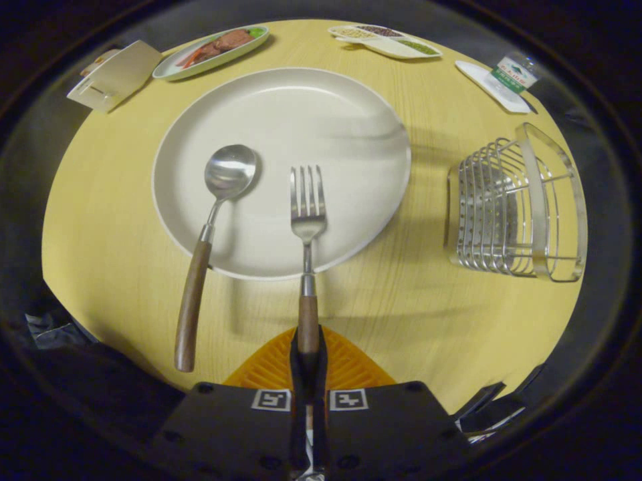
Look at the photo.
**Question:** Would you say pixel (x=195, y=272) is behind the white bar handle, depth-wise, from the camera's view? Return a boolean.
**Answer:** Can't see any white bar handle

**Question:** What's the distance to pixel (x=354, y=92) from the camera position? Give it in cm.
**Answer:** 15.6

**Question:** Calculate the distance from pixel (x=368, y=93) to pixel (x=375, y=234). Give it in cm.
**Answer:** 14.6

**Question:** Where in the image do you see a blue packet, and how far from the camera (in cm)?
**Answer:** Not visible

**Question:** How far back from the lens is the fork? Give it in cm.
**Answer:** 15.7

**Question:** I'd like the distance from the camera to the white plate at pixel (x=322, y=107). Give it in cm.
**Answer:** 16.8

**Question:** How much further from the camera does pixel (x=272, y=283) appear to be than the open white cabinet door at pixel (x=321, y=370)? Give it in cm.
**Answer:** No open white cabinet door in view

